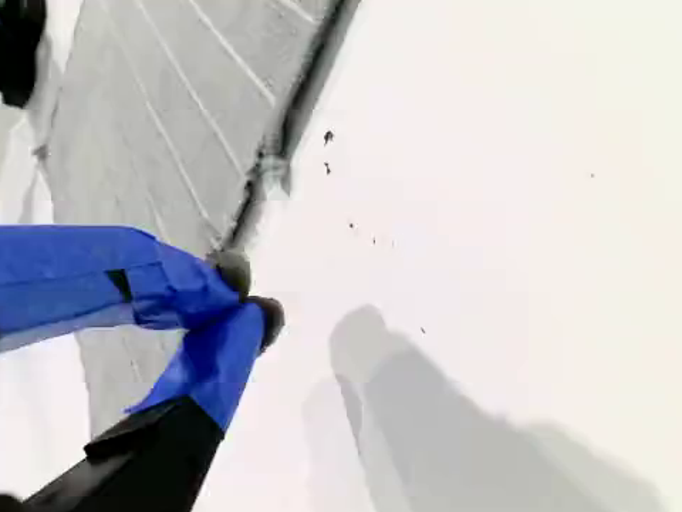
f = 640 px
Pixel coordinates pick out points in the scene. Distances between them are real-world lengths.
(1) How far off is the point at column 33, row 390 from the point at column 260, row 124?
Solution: 32.9 cm
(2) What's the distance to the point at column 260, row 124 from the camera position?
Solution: 19.7 cm
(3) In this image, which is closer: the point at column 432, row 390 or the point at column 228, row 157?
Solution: the point at column 432, row 390
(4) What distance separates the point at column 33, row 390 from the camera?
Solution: 43.3 cm
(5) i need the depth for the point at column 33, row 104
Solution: 59.7 cm
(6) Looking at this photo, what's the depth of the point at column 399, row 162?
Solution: 14.5 cm
